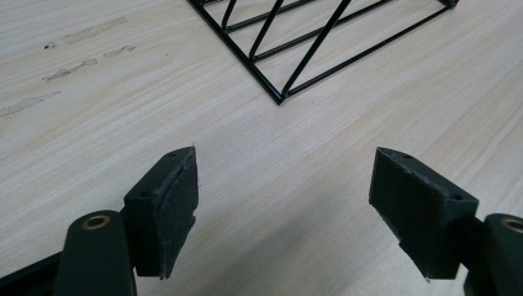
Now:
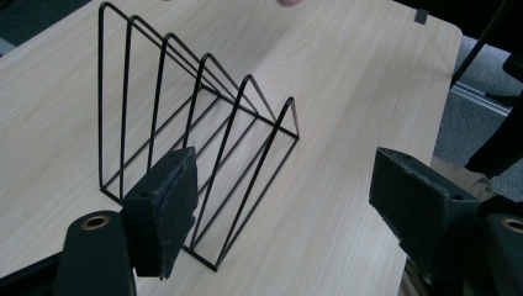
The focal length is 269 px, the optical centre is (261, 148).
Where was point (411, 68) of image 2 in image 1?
out of view
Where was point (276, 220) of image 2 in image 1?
[397, 82]
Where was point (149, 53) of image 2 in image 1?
out of view
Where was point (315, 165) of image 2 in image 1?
[473, 44]
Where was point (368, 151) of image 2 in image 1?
out of view
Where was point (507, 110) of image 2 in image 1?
out of view
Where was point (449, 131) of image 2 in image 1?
out of view
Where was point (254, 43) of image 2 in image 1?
out of view
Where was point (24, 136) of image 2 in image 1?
out of view
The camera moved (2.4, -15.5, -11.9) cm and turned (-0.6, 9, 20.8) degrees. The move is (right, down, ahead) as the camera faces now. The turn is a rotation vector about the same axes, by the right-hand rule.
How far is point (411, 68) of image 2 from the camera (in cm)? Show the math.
In image 1: out of view, so can't triangulate
Depth ≈ 45.3 cm
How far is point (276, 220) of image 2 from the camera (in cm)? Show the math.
In image 1: (397, 82)
Lens distortion: small
Corrected for the turn = (397, 82) rotated by (0.6, -9, -20.8) degrees = (318, 48)
Disparity in y = 48 − 220 = -172 px
Pixels from centre = 48 − 148 = -100 px
Depth = (focal length × move down − pixels from centre × move ahead) / disparity = (269 × (-15.5) − (-100) × (-11.9)) / (-172) = (-4169.5 − 1190) / (-172) = -5359.5 / (-172) = 31.2 cm
